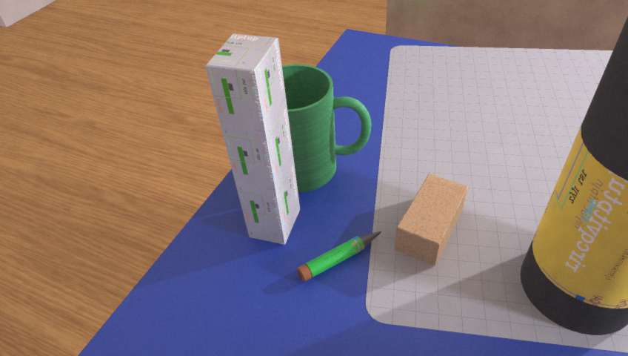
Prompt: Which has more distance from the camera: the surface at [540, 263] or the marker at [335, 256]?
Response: The marker at [335, 256]

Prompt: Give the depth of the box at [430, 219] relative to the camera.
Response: Approximately 16.1in

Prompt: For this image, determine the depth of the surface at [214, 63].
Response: Approximately 12.5in

